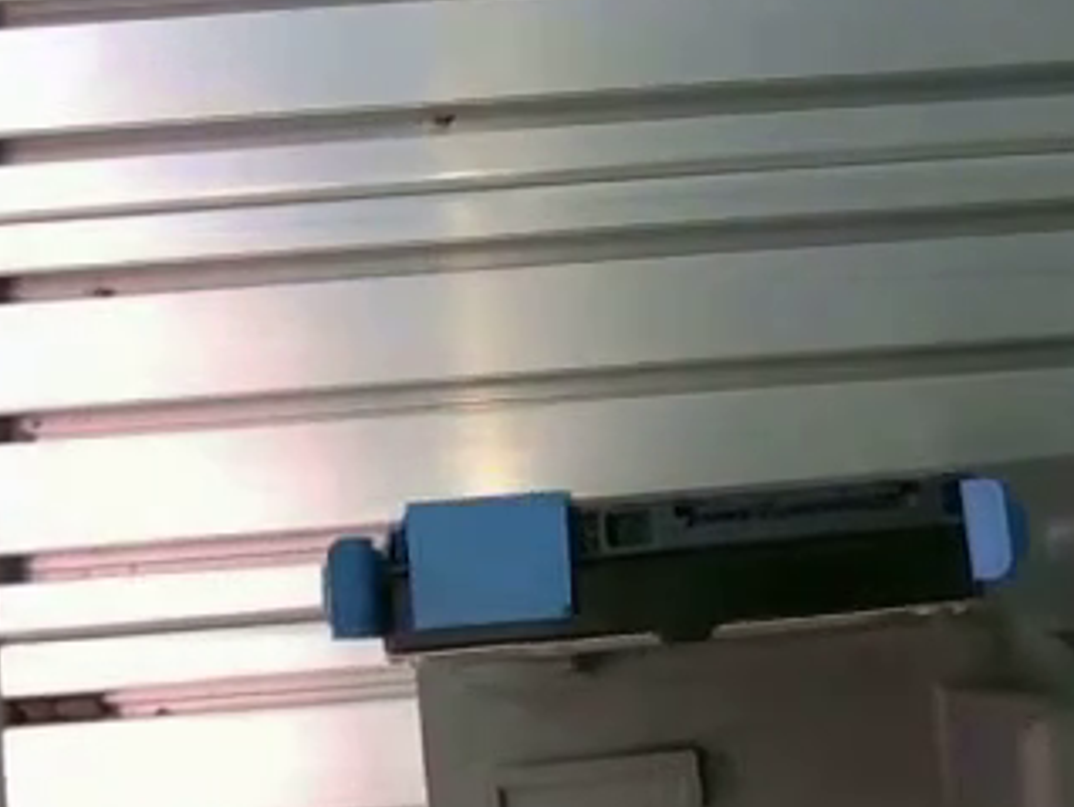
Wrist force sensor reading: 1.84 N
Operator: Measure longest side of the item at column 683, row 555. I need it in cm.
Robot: 11.1 centimetres.
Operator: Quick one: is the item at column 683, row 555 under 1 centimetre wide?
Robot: No
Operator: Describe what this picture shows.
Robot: A long black device with blue parts lies against a shiny metal surface with parallel grooves, with a greyish-brown object below it.
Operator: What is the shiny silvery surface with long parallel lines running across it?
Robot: It is a grooved metal surface.
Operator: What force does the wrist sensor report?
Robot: The wrist sensor reports a force of 1.84 N.
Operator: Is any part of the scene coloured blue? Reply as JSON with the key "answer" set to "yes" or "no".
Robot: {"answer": "yes"}
